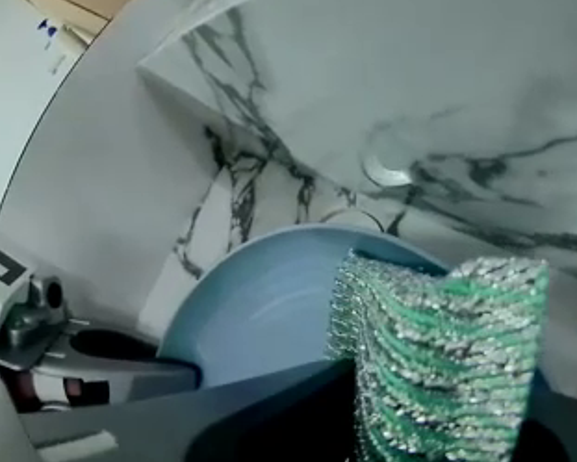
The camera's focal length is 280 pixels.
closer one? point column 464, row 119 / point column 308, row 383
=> point column 464, row 119
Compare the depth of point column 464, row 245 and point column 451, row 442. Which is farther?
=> point column 464, row 245
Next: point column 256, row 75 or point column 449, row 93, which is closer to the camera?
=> point column 449, row 93
